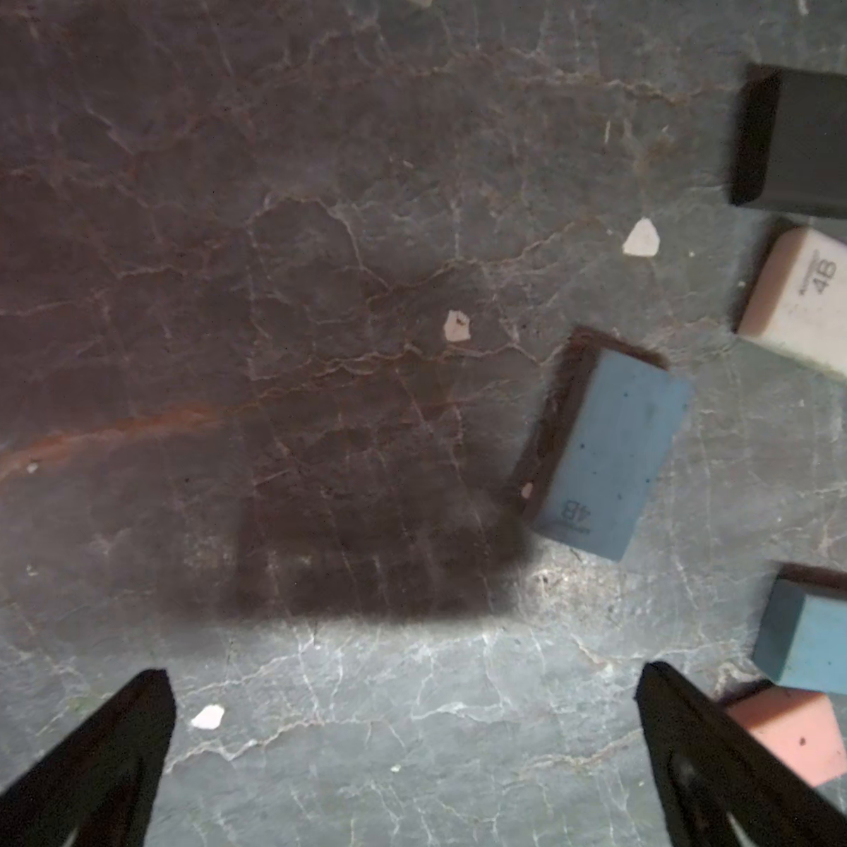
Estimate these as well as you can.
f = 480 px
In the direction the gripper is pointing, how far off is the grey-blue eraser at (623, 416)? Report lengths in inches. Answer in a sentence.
To be level with the grey-blue eraser at (623, 416), the gripper must still advance 1.4 inches.
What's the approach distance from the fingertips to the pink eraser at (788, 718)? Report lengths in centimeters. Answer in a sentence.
Projected onto the approach axis, the distance from the fingertips to the pink eraser at (788, 718) comes to 1.7 centimeters.
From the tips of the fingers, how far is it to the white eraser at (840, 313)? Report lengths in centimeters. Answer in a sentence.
The Euclidean distance from the gripper fingertips to the white eraser at (840, 313) is 12.6 centimeters.
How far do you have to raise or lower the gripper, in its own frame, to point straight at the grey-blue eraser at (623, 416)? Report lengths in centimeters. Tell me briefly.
Move the gripper 3.9 centimeters up.
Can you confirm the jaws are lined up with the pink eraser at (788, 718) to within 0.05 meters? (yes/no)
No.
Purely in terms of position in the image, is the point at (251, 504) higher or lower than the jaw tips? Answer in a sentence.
In the image, the point at (251, 504) appears higher than the jaw tips.
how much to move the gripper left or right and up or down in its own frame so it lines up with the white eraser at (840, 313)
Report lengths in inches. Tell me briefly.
You'd move 4.0 inches right and 2.3 inches up.
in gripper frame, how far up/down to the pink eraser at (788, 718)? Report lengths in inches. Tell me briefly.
Go 1.4 inches down.
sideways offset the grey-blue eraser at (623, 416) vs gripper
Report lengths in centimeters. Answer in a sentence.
The left/right gap between the gripper fingers and the grey-blue eraser at (623, 416) measures 5.1 centimeters right.
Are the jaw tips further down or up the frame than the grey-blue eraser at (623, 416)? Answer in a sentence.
The jaw tips are further down in the frame.
